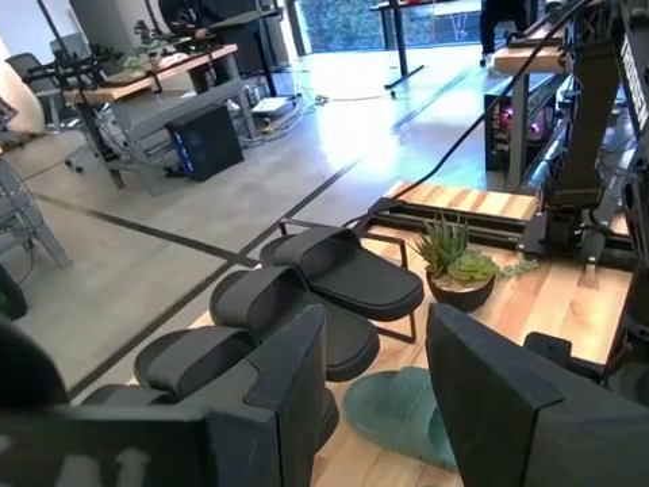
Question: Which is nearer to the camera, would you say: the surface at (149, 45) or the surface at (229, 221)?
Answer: the surface at (229, 221)

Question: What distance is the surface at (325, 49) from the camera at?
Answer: 5.51 m

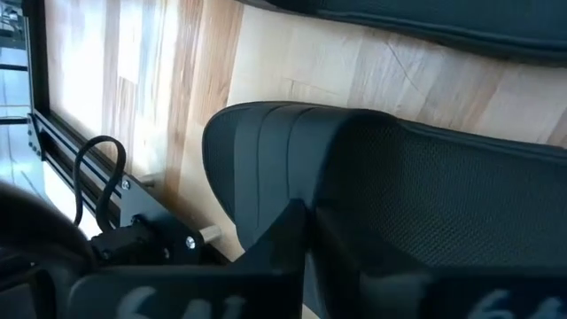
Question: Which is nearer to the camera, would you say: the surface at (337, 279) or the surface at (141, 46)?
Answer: the surface at (337, 279)

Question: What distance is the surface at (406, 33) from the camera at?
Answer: 0.12 m

